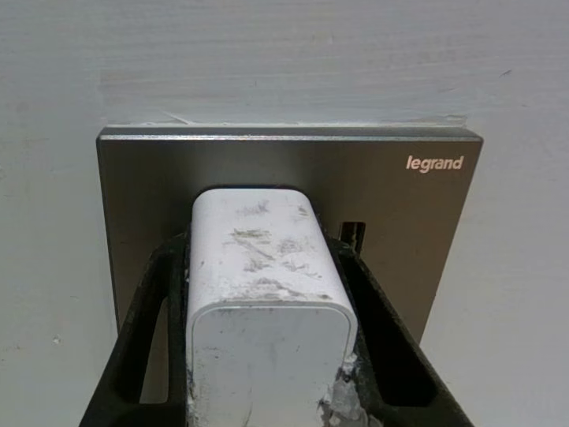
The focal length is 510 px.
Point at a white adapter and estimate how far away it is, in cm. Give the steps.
Location: (268, 311)
Edges: (185, 337), (353, 345)
Apparent span = sqrt((353 - 185)**2 + (345 - 337)**2) = 168 px
Physical span ~ 3.0 cm
Depth = focal length * physical span / apparent span = 510 * 3.0 / 168 = 9.1 cm
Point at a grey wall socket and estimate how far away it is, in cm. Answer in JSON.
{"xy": [413, 209], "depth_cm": 12.3}
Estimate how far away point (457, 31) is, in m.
0.109
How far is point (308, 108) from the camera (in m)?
0.117
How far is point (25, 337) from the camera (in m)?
0.154
